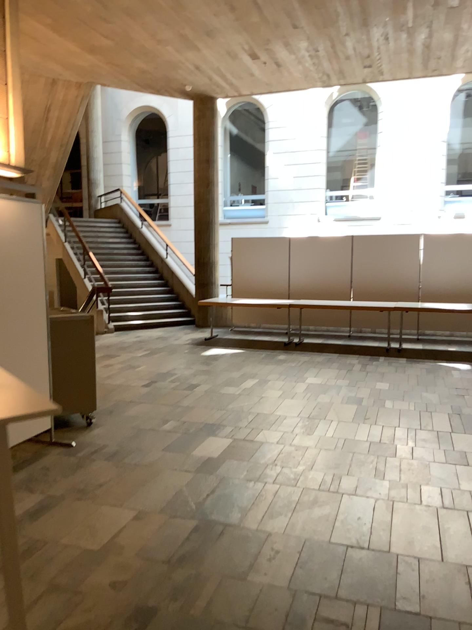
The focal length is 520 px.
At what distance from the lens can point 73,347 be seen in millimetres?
4457

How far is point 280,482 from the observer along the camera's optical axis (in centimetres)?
352

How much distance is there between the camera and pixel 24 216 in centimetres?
384

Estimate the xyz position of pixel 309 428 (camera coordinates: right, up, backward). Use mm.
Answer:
(647, -1038, -4531)

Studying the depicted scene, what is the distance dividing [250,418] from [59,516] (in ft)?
6.86

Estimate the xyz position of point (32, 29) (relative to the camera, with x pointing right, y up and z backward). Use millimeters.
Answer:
(-1591, 2180, -4105)

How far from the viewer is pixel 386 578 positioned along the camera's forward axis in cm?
246

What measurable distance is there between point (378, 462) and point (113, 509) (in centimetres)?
191

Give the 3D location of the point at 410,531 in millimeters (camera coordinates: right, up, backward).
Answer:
(967, -1229, -2885)

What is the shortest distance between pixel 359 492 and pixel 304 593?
1.12 meters

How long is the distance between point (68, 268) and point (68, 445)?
1434mm

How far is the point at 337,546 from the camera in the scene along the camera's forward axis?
273 centimetres

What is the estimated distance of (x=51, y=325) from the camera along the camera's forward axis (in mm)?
4254

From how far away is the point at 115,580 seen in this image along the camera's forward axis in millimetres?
2436

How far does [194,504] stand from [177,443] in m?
1.01

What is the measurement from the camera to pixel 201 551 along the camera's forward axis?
106 inches

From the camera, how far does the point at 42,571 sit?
8.31ft
